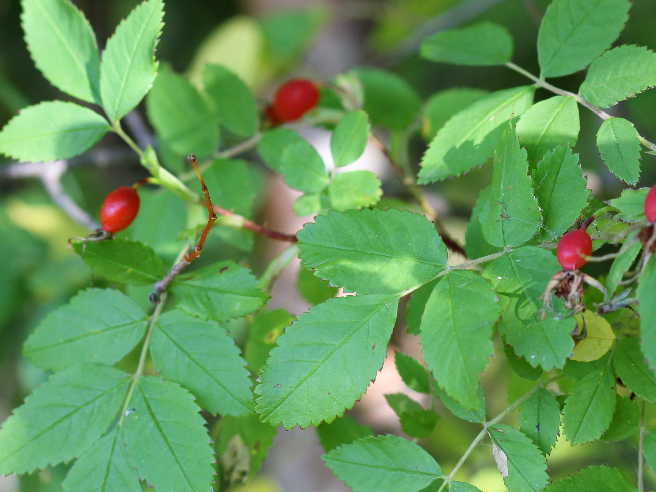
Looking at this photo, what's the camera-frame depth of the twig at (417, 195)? Roughly 0.197 m.
